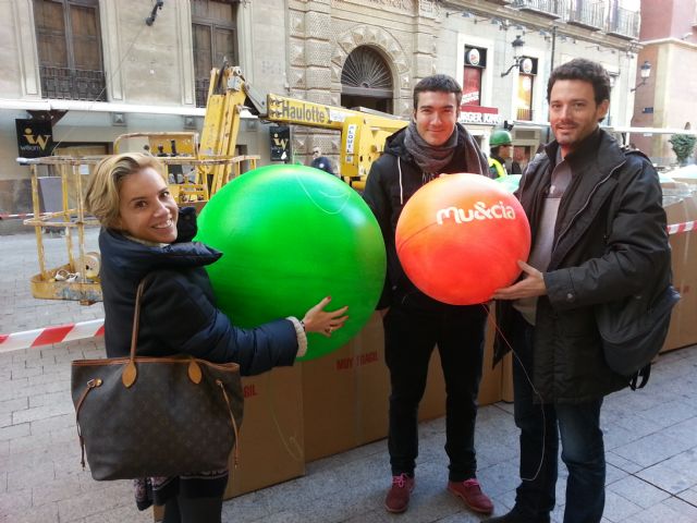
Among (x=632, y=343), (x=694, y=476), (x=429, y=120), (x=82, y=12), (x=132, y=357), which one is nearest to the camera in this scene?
(x=132, y=357)

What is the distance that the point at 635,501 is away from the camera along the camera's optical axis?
103 inches

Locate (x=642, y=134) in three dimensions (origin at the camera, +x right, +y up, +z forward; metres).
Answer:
(13.82, 5.97, 25.23)

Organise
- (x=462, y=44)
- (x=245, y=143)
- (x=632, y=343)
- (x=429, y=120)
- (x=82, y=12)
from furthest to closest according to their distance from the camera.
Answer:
(x=462, y=44), (x=245, y=143), (x=82, y=12), (x=429, y=120), (x=632, y=343)

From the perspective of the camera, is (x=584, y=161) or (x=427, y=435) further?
(x=427, y=435)

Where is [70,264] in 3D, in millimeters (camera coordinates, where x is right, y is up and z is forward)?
(-3003, -29, 5785)

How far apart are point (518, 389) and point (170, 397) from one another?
145 cm

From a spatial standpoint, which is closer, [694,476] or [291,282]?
[291,282]

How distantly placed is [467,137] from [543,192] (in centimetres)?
48

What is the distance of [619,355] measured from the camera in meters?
1.83

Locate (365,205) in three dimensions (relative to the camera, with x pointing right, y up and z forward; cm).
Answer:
(6, 21, 205)

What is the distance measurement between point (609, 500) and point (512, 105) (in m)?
19.3

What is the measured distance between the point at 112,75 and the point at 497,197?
12323 millimetres

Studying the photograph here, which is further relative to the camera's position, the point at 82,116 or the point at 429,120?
the point at 82,116

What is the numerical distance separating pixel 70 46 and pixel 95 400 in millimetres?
12499

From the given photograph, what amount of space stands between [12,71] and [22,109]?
0.80m

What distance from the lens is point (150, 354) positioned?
155 cm

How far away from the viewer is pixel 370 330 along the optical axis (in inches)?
120

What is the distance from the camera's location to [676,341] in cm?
465

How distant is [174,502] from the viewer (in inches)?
73.0

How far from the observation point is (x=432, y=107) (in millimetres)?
2285

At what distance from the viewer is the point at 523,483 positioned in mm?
2391

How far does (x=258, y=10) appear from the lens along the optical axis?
13.7 m
